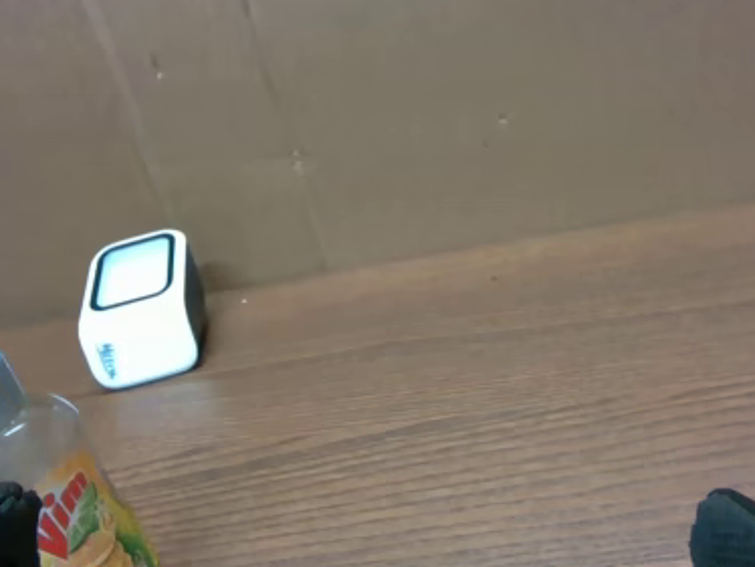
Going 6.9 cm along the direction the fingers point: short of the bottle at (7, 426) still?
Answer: yes
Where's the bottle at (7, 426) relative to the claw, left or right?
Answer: left
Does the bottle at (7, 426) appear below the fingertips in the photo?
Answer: no
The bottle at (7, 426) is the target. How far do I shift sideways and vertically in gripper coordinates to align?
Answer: left: 14.7 cm, down: 8.7 cm
